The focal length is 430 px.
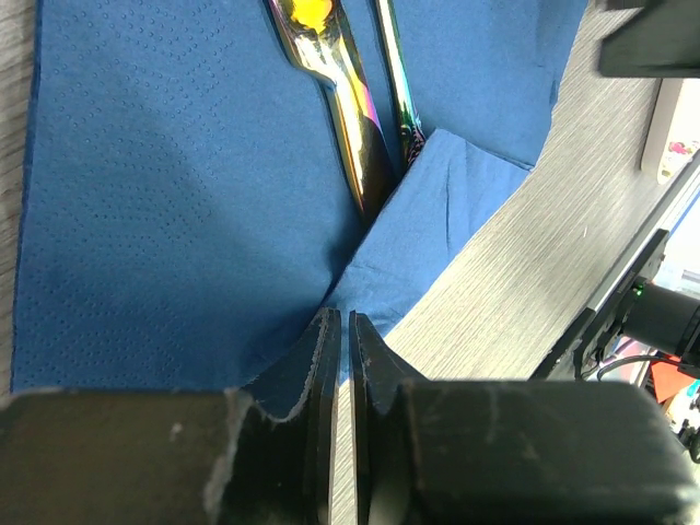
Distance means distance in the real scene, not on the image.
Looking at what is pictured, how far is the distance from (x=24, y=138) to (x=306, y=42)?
65mm

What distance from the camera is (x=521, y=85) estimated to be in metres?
0.18

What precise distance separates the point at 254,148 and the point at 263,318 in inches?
1.99

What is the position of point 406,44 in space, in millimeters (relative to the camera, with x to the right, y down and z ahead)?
(17, -68, 132)

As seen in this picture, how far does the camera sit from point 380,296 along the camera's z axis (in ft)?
0.53

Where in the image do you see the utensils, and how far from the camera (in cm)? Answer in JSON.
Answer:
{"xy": [350, 98], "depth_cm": 12.1}

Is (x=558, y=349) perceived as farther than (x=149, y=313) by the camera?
Yes

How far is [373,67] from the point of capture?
0.13 meters

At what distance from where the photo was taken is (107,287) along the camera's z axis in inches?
3.80

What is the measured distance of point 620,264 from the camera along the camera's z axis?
420 mm

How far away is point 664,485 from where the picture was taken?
0.03 m

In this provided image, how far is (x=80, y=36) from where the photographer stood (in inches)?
3.04

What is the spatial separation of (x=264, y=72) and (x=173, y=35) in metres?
0.02

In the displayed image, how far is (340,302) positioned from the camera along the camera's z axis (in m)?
0.15

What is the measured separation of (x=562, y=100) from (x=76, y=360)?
23.4 centimetres

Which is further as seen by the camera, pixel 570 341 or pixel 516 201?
pixel 570 341

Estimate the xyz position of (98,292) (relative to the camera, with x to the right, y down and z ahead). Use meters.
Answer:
(-0.057, 0.006, 0.096)

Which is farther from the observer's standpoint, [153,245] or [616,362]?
[616,362]
